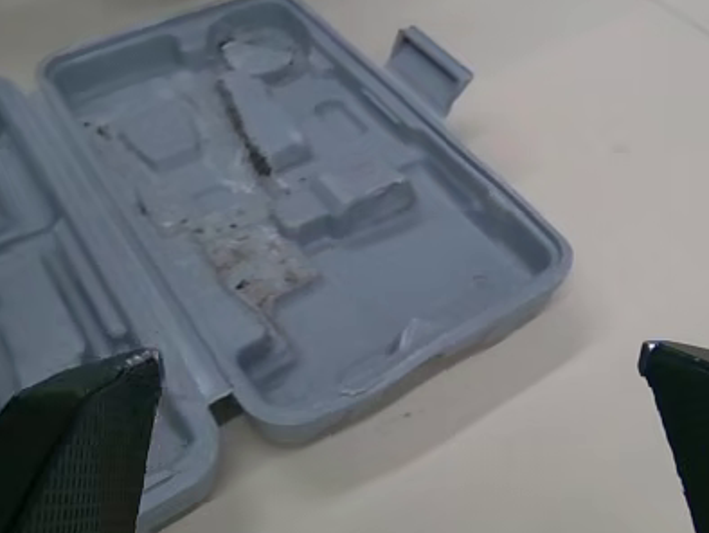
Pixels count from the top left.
[request] What's the camera's distance to pixel x=67, y=380? I need it in millimeters.
[reply] Looking through the camera, pixel x=67, y=380 is about 81 mm away.
[request] Out of pixel x=166, y=303 and pixel x=9, y=177, which one is the farther away?
[reply] Comparing how far pixel x=166, y=303 and pixel x=9, y=177 are from the camera, the farther is pixel x=9, y=177.
[request] Find the distance between pixel x=688, y=418 and pixel x=9, y=177. I need it in millimeters.
[reply] The estimated distance from pixel x=9, y=177 to pixel x=688, y=418 is 258 mm.
[request] What's the camera's distance to pixel x=580, y=344? I need it in millimeters.
[reply] In camera coordinates, pixel x=580, y=344 has a depth of 247 mm.
[request] Would you say pixel x=35, y=371 is behind pixel x=688, y=418, depth-wise, from the camera's view?
[reply] yes
